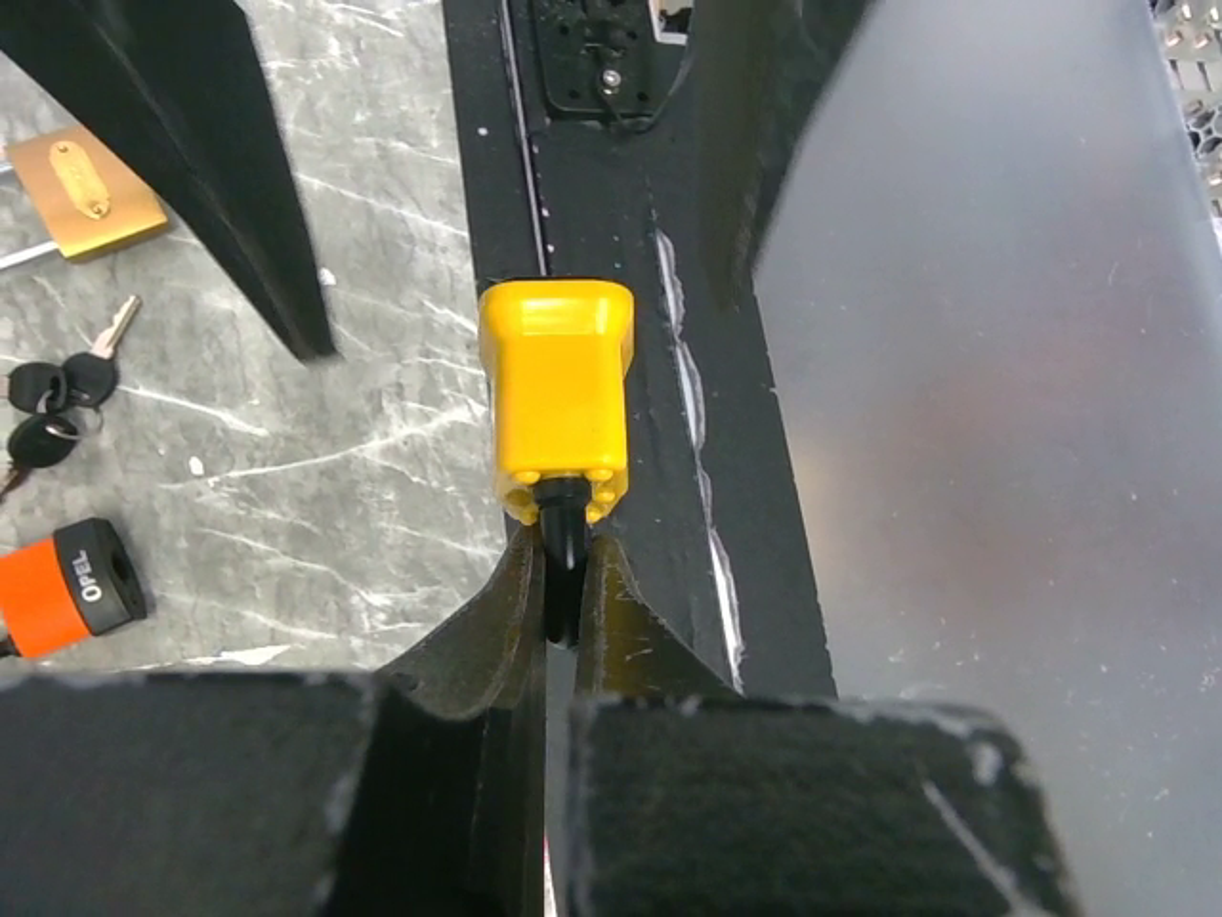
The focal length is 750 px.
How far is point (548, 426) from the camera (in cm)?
12.5
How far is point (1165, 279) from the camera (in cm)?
51.5
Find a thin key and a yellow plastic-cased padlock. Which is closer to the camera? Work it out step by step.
Thin key: at (90, 371), depth ≈ 32.2 cm
Yellow plastic-cased padlock: at (554, 335), depth ≈ 12.9 cm
Depths: 12.9 < 32.2
Closer to the camera: yellow plastic-cased padlock
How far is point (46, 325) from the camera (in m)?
0.324
